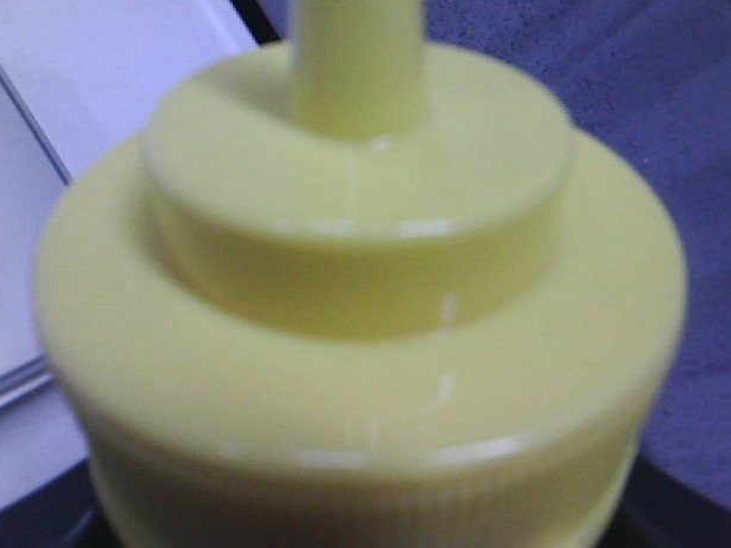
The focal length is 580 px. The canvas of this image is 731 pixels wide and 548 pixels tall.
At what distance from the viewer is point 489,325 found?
0.066 m

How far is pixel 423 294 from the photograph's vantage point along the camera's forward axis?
65 mm

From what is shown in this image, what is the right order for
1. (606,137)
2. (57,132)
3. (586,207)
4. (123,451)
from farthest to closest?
1. (606,137)
2. (57,132)
3. (586,207)
4. (123,451)

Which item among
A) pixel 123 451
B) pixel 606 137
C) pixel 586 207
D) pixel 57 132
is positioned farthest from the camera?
pixel 606 137

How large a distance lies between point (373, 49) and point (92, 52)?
0.264m

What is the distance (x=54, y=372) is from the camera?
2.47 inches

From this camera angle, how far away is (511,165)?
7.1 cm

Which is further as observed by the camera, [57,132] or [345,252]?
[57,132]

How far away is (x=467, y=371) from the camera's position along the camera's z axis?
0.062 m

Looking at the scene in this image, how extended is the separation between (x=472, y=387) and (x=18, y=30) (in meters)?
0.286

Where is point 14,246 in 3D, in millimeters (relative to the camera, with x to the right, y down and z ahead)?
(-118, -9, 196)

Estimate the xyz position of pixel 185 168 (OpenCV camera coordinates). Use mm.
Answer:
(-21, -12, 67)

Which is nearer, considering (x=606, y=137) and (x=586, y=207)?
(x=586, y=207)

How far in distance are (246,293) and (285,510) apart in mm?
23

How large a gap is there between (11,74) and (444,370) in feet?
0.875

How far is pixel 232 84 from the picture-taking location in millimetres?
80

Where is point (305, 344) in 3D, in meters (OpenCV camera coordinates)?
(-0.007, 0.008, 0.063)

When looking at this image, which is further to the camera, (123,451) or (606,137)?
(606,137)

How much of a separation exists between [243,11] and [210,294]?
327 mm

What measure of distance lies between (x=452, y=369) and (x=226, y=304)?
2.7cm

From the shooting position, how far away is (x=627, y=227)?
0.256 feet

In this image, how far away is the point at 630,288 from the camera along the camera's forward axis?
0.231ft

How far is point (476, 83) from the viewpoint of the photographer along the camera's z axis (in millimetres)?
85
